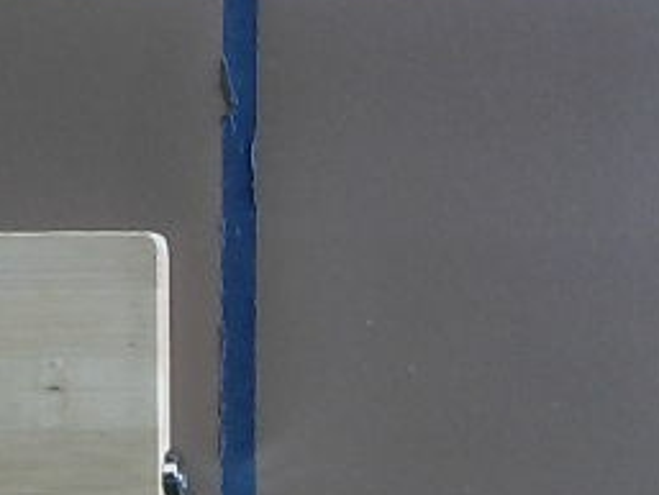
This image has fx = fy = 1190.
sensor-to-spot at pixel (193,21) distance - 34.6 cm
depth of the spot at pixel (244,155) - 34.5 cm
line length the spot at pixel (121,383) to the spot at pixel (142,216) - 4.9 cm
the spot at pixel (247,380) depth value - 34.4 cm
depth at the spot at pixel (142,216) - 34.6 cm
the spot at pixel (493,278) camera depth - 34.2 cm
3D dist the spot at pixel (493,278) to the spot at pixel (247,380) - 7.7 cm
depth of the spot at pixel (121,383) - 33.2 cm
